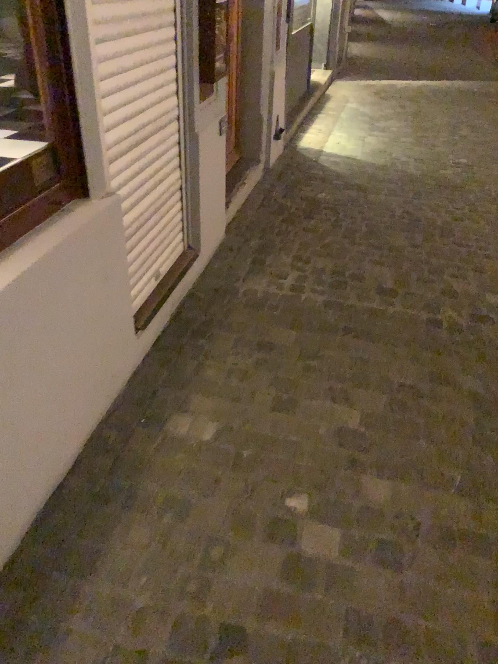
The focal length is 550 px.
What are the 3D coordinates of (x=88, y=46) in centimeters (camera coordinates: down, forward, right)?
(-73, 145, -42)

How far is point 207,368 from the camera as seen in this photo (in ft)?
6.82

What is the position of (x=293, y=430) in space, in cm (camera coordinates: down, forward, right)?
(35, 182, 15)

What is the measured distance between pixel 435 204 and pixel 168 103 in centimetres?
228

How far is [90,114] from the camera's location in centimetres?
152

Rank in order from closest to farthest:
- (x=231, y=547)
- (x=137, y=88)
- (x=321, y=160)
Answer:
(x=231, y=547), (x=137, y=88), (x=321, y=160)

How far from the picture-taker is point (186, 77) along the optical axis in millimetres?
2271

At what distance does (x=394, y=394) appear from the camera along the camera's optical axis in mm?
2008

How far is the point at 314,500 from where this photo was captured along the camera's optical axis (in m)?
1.58

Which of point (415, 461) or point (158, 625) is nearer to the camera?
point (158, 625)

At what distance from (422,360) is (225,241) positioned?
51.9 inches

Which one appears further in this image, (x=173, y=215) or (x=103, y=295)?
(x=173, y=215)

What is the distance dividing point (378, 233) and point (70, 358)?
7.41ft

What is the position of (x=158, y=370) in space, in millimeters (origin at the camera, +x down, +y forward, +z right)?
(171, 2041, -334)

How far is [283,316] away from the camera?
2414 mm

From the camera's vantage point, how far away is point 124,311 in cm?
189

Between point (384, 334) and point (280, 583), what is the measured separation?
4.13 ft

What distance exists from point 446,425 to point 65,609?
4.29 ft

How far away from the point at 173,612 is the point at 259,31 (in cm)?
346

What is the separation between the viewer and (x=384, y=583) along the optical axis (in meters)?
1.38

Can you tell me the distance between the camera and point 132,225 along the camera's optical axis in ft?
6.46

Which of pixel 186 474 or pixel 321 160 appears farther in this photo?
pixel 321 160

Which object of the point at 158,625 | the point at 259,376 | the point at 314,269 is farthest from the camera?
the point at 314,269
